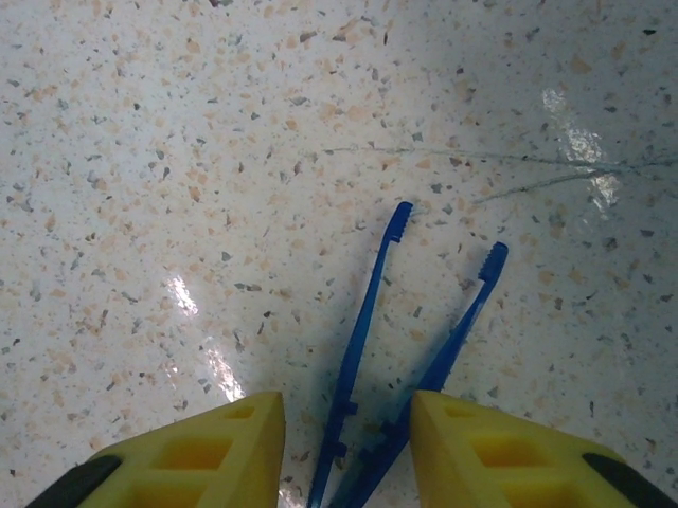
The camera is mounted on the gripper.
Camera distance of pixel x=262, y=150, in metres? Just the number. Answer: 0.109
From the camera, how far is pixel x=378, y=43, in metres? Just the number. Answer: 0.108
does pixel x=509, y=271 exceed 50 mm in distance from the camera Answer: Yes
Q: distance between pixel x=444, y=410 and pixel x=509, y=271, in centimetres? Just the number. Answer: 4.2
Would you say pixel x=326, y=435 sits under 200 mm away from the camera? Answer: Yes
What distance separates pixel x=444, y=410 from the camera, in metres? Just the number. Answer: 0.079
